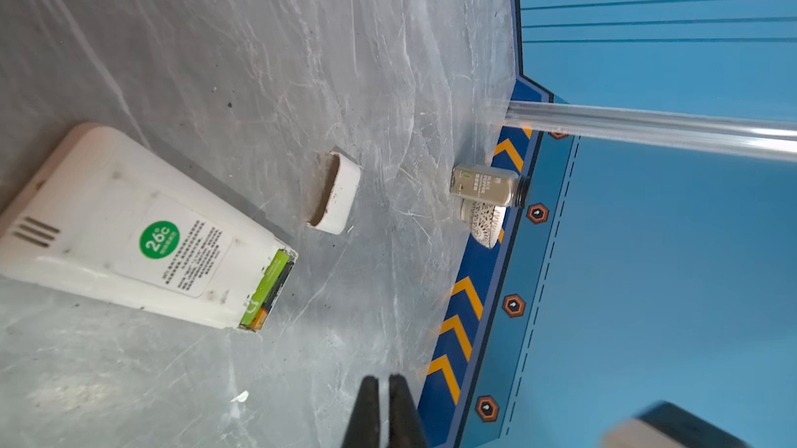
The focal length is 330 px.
Work out which of the remote control and the white bay cover is closer to the camera. Answer: the remote control
Along its longest axis, how long is the remote control? Round it. Answer: approx. 12 centimeters
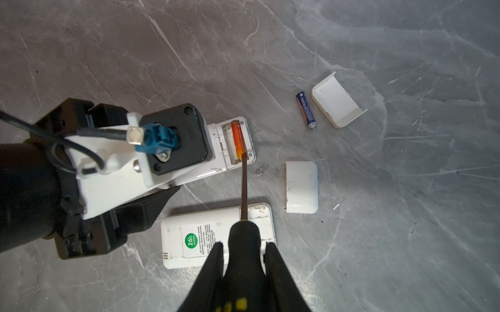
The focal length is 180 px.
Along its longest axis, how long is the upturned white cover? Round it. Answer: approx. 6 centimeters
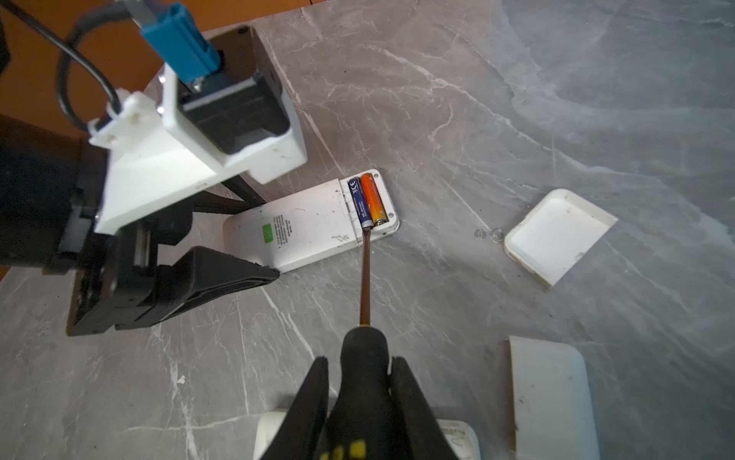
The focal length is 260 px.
Along its longest axis, how long is the white battery cover? Round it. Answer: approx. 6 centimeters
